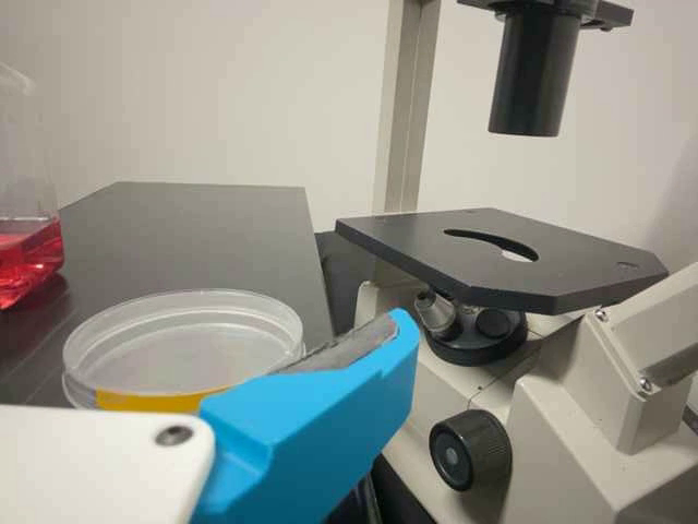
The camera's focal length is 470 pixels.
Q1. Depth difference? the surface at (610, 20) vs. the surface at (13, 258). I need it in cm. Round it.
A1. approx. 5 cm

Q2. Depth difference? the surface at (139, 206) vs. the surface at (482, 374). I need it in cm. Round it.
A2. approx. 17 cm

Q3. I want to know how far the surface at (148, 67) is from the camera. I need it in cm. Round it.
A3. approx. 89 cm

